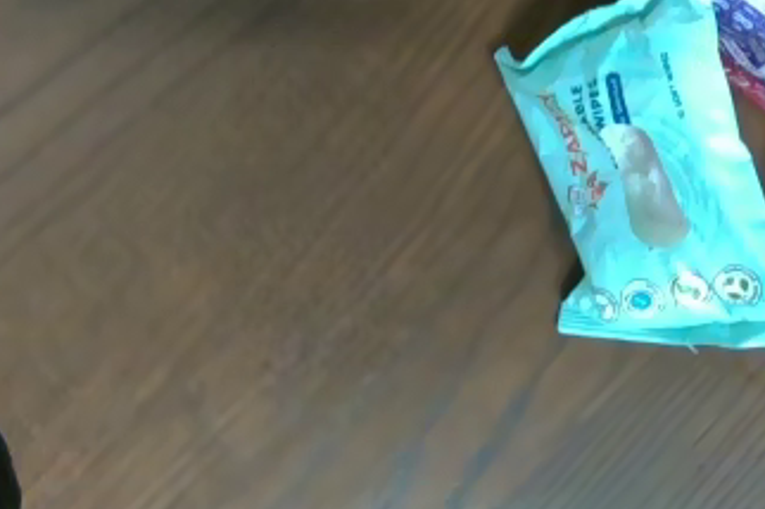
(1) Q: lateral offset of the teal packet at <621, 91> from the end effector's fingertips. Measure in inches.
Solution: right by 3.0in
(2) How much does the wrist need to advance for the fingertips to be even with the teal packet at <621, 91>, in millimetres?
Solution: 170mm
